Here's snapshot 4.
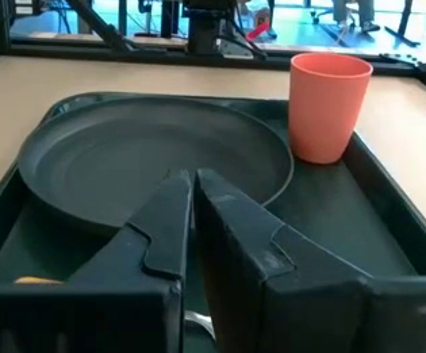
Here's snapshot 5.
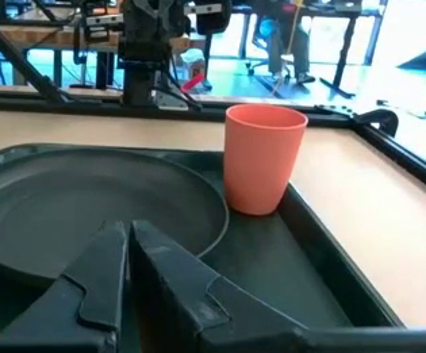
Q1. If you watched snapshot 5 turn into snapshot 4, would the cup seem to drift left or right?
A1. right

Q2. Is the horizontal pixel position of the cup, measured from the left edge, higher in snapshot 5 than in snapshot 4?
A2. no

